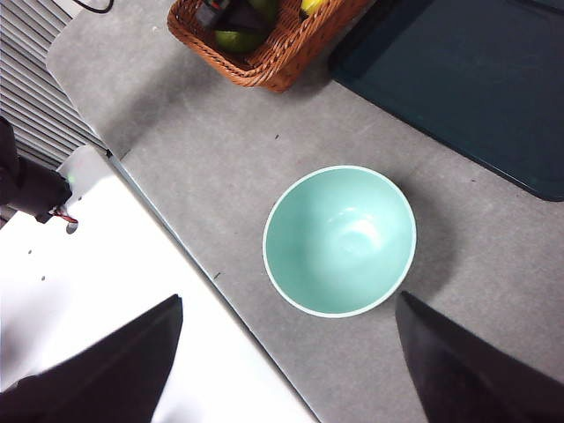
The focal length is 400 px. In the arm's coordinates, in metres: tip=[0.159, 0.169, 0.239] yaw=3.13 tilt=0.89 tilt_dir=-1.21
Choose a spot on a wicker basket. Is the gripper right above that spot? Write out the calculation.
Wicker basket: pixel (273, 66)
Where the gripper would land: (404, 362)
Error right in the picture ≈ -0.080 m
Error up in the picture ≈ 0.259 m
Picture right, in the arm's axes = (cos(yaw), sin(yaw)) = (cos(3.13), sin(3.13)) = (-1.000, 0.012)
Picture up, in the arm's axes = (-sin(yaw), cos(yaw)) = (-0.012, -1.000)
Move = error right * picture right + error up * picture up = -0.080 * (-1.000, 0.012) + 0.259 * (-0.012, -1.000) = (0.077, -0.260) m
Target = tip + move = (0.159, 0.169) + (0.077, -0.260) = (0.236, -0.091) m
Distance to move = sqrt(0.077^2 + (-0.260)^2) = 0.271 m
Lined up (within 0.02 m)? 0.271 >= 0.02, so no
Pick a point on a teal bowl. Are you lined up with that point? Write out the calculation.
Teal bowl: pixel (339, 237)
Where the gripper would land: (404, 362)
Error right in the picture ≈ -0.043 m
Error up in the picture ≈ 0.106 m
Picture right, in the arm's axes = (cos(yaw), sin(yaw)) = (cos(3.13), sin(3.13)) = (-1.000, 0.012)
Picture up, in the arm's axes = (-sin(yaw), cos(yaw)) = (-0.012, -1.000)
Move = error right * picture right + error up * picture up = -0.043 * (-1.000, 0.012) + 0.106 * (-0.012, -1.000) = (0.042, -0.107) m
Target = tip + move = (0.159, 0.169) + (0.042, -0.107) = (0.201, 0.062) m
Distance to move = sqrt(0.042^2 + (-0.107)^2) = 0.115 m
Lined up (within 0.02 m)? 0.115 >= 0.02, so no
